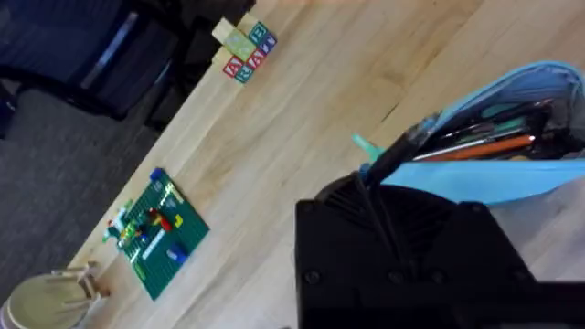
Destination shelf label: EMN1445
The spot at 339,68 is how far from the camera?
Depth: 19.1 inches.
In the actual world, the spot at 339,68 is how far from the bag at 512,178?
Just about 10.8 inches.
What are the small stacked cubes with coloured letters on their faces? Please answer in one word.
Blocks
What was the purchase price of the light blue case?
The photo cannot tell.
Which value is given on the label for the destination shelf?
The destination shelf label is EMN1445.
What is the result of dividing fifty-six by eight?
It is seven.
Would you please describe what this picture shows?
A wooden table holds an open light blue case of pens, a stack of lettered blocks and a green board with small toy bricks, with a black gripper in the foreground and a dark chair beside the table.
